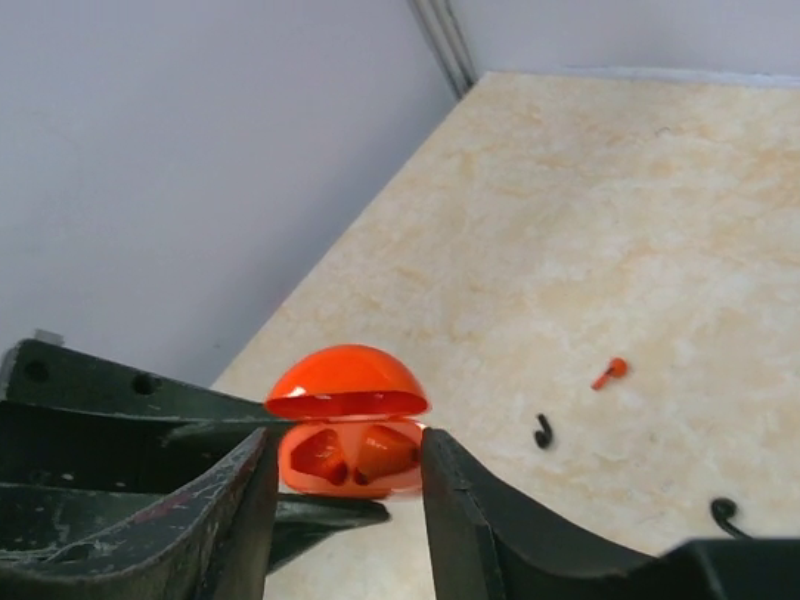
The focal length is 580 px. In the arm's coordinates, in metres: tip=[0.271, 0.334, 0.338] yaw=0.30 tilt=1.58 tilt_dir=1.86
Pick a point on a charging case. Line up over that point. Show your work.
Charging case: pixel (349, 469)
Spot straight below the gripper: (367, 452)
Error right in the picture ≈ -0.007 m
Error up in the picture ≈ -0.002 m
Picture right, in the arm's axes = (cos(yaw), sin(yaw)) = (cos(0.30), sin(0.30)) = (0.955, 0.296)
Picture up, in the arm's axes = (-sin(yaw), cos(yaw)) = (-0.296, 0.955)
Move = error right * picture right + error up * picture up = -0.007 * (0.955, 0.296) + (-0.002) * (-0.296, 0.955) = (-0.006, -0.004) m
Target = tip + move = (0.271, 0.334) + (-0.006, -0.004) = (0.265, 0.330) m
Distance to move = sqrt((-0.006)^2 + (-0.004)^2) = 0.007 m
Lined up before moving (within 0.02 m)? 0.007 < 0.02, so yes
